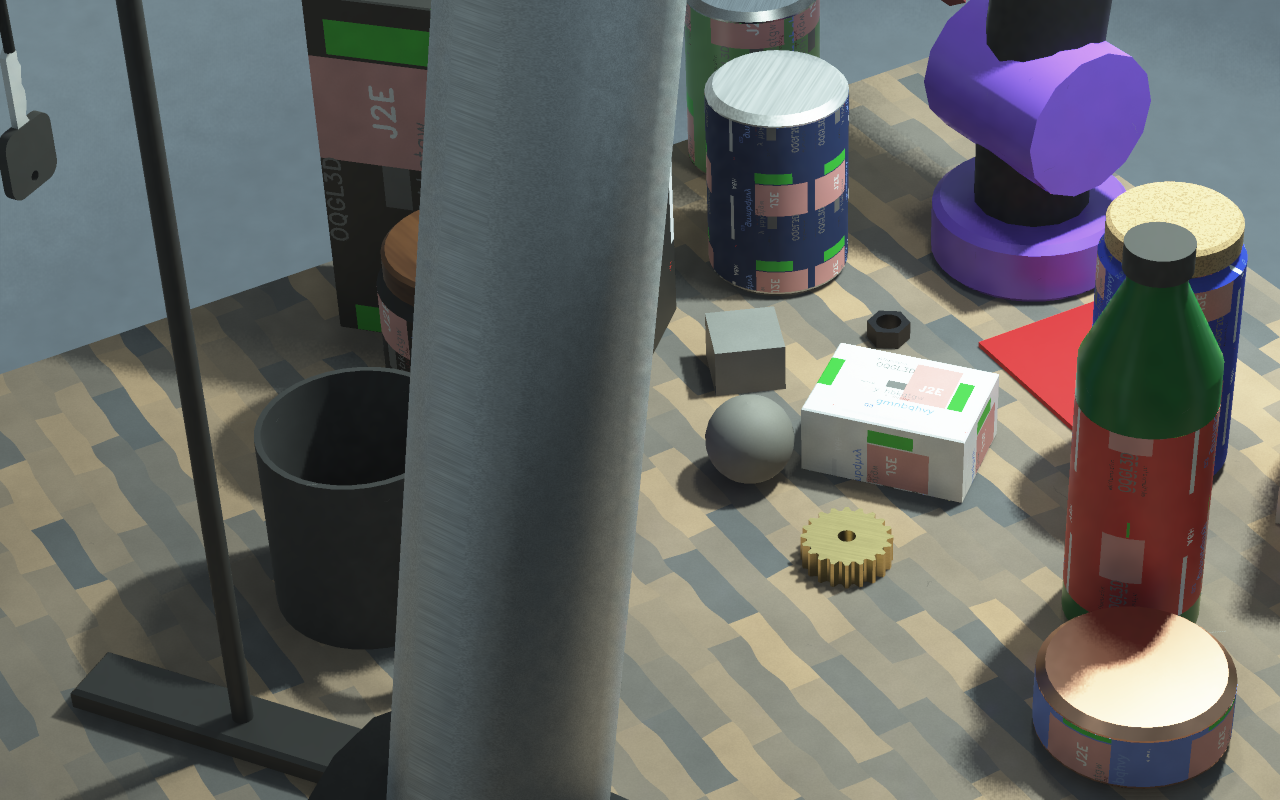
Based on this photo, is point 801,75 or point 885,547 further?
point 801,75

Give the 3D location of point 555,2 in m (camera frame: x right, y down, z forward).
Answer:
(-0.024, -0.114, 0.832)

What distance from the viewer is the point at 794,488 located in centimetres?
139.5

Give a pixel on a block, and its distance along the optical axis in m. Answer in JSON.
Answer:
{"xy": [745, 351], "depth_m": 1.443}

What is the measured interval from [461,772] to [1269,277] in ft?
7.63

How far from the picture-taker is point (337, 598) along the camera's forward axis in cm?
129.6

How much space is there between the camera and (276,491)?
1.28m

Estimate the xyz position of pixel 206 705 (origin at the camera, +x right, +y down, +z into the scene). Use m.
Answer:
(-0.189, 0.133, 1.268)

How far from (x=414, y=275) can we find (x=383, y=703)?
0.21 meters

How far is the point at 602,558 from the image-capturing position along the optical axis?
925mm

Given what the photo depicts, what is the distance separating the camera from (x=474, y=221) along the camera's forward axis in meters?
0.87

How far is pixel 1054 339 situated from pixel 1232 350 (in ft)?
0.49

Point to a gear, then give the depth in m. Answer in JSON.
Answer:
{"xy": [846, 547], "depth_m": 1.336}

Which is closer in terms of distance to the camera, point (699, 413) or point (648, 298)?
point (648, 298)

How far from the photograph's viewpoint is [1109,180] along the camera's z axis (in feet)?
5.05

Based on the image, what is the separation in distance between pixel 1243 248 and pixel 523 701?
53.3 cm

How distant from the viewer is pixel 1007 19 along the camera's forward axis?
1451mm

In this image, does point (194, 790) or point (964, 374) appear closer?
point (194, 790)

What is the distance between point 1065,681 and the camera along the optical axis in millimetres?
1226
